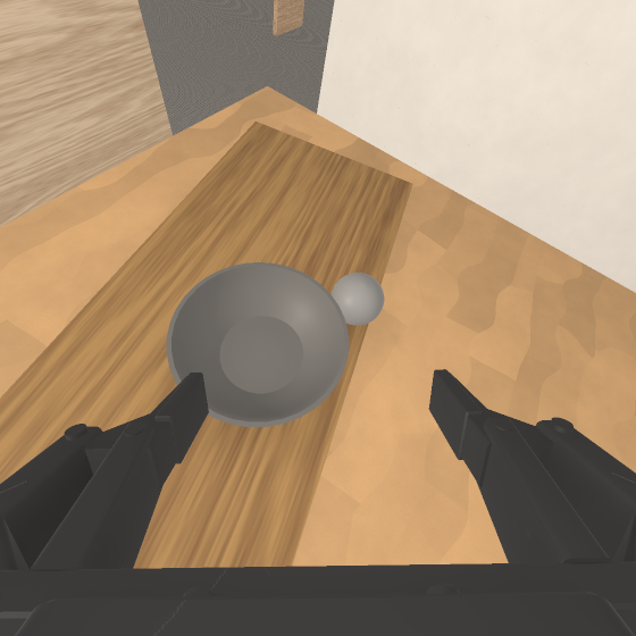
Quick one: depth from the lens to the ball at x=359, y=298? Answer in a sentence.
It's about 23.1 cm away.
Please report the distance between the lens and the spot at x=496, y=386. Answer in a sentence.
I'd say 26.6 cm.
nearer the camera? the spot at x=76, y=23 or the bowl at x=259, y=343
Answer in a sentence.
It's the bowl at x=259, y=343.
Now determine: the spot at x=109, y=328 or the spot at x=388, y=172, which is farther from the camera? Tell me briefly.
The spot at x=388, y=172, I'd say.
